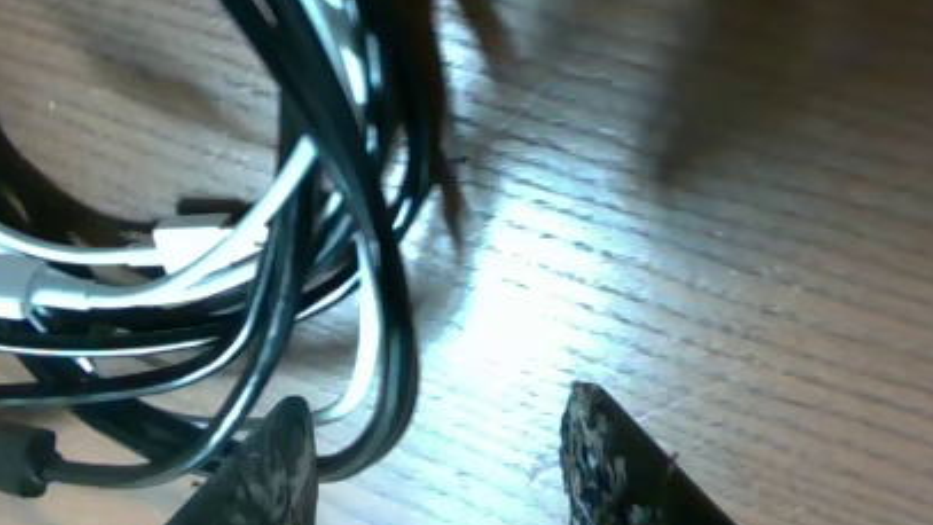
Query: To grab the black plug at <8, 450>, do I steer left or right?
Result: left
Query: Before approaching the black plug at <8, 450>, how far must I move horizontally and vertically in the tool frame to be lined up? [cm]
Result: left 10.1, down 6.0
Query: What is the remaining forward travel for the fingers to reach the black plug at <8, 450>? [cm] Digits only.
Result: 6.6
